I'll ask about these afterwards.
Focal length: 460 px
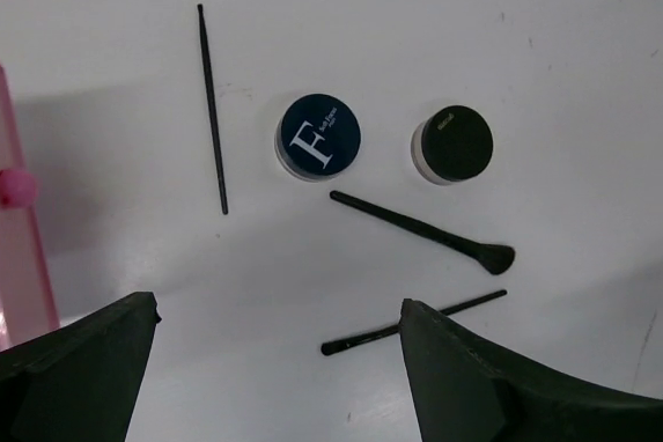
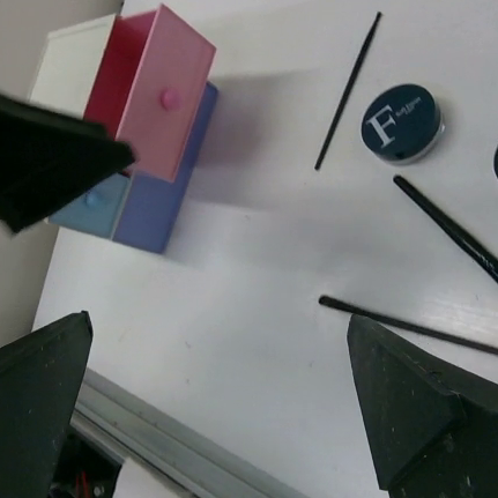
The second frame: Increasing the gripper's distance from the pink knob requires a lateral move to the right.
